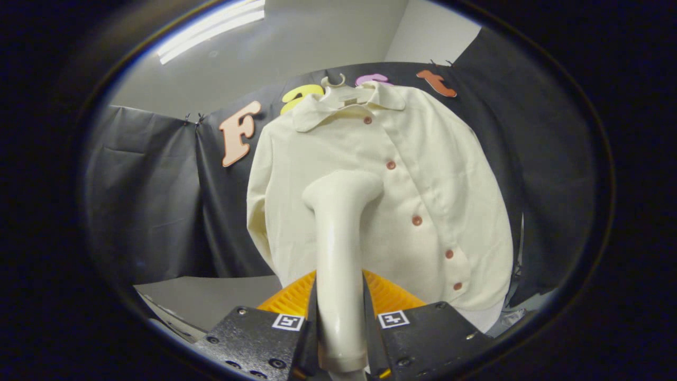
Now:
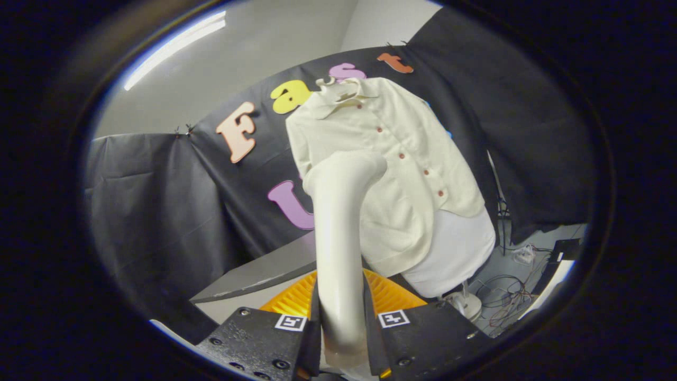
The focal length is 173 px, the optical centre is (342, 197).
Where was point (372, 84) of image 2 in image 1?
[398, 93]
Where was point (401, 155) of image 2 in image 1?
[412, 217]
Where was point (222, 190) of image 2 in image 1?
[206, 192]
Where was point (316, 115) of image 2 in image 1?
[299, 124]
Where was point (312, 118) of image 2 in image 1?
[292, 129]
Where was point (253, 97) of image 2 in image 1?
[266, 97]
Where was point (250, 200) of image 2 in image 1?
[229, 212]
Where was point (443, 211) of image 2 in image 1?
hidden
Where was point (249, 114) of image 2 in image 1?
[254, 115]
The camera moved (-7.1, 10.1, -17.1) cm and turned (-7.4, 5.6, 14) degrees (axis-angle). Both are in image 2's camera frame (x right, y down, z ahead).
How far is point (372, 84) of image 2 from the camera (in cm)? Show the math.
Same point in image 1: (398, 93)
Lens distortion: too large to triangulate
Estimated depth ≈ 43.8 cm
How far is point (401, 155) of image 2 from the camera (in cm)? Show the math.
Same point in image 1: (412, 217)
Lens distortion: too large to triangulate
Estimated depth ≈ 40.9 cm
